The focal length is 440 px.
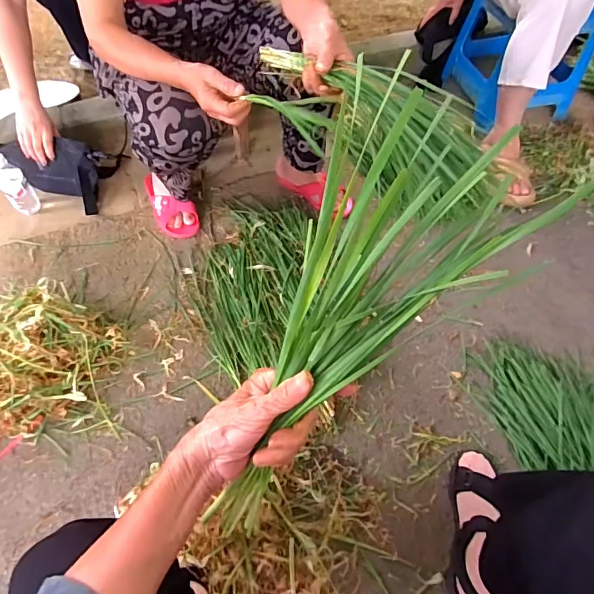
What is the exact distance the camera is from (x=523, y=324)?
96.8 cm

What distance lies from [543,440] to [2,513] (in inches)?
37.80

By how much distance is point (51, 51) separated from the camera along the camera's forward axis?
1472 mm

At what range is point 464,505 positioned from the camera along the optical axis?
73.7 cm

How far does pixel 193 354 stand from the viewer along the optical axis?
923mm

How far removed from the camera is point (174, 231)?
1.092 meters

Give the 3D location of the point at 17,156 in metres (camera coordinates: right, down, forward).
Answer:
(-0.687, -0.346, 1.036)

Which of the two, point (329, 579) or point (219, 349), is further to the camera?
point (219, 349)

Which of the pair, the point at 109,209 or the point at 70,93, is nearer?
the point at 109,209

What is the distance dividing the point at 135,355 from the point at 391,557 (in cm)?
60.3

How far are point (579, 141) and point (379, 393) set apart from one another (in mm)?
998

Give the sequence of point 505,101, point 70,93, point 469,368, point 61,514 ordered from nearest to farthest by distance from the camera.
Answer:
point 61,514
point 469,368
point 505,101
point 70,93

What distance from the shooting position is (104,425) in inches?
33.13

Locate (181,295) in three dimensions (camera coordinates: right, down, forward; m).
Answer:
(-0.268, -0.004, 1.001)

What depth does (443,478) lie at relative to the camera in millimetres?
799

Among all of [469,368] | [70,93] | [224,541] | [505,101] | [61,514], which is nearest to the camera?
[224,541]

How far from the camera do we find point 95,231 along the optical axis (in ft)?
3.629

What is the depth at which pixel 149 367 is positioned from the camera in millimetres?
905

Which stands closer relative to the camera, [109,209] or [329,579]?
[329,579]

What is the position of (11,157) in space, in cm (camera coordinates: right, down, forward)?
(-69.9, -34.2, 103.4)

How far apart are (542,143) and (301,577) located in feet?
4.161

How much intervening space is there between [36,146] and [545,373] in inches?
49.58

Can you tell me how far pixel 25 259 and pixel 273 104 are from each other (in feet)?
2.647
